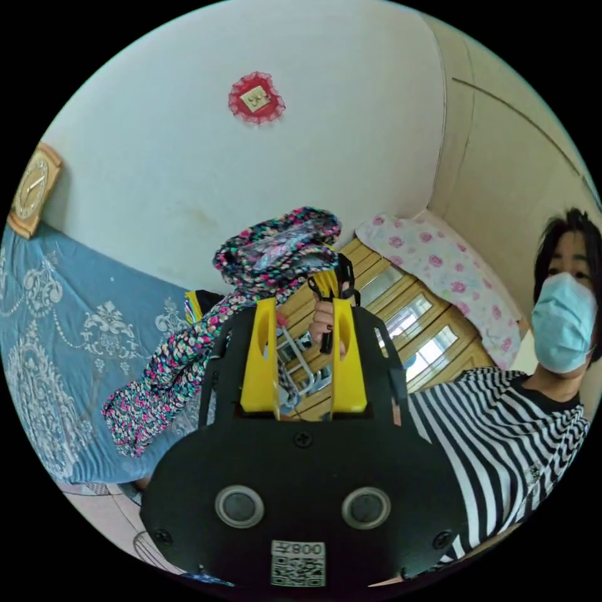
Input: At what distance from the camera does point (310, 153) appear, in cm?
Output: 99.0 cm
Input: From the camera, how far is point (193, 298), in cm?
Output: 117.5 cm
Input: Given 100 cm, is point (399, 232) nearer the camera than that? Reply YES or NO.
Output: NO
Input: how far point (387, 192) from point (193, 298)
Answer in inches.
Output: 92.1 in
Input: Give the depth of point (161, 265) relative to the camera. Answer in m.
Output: 1.043 m
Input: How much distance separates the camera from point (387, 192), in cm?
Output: 172.6 cm
